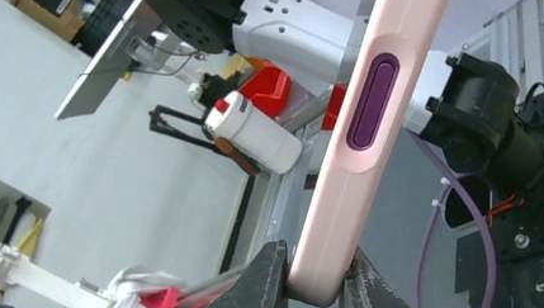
When the purple button at (369, 100) and the spot at (501, 207) are compared by distance to the camera, the closer is the purple button at (369, 100).
The 3D distance between the purple button at (369, 100) and the spot at (501, 207) comes to 488 mm.
Between the spot at (457, 80) and the spot at (164, 230), the more distant from the lens is the spot at (164, 230).
The camera's distance to the spot at (202, 95) comes out to 1754 mm.
The straight-line distance between the spot at (493, 192) and the spot at (457, 80) is 139 mm.
Looking through the camera, the spot at (174, 147) is about 3109 mm away.
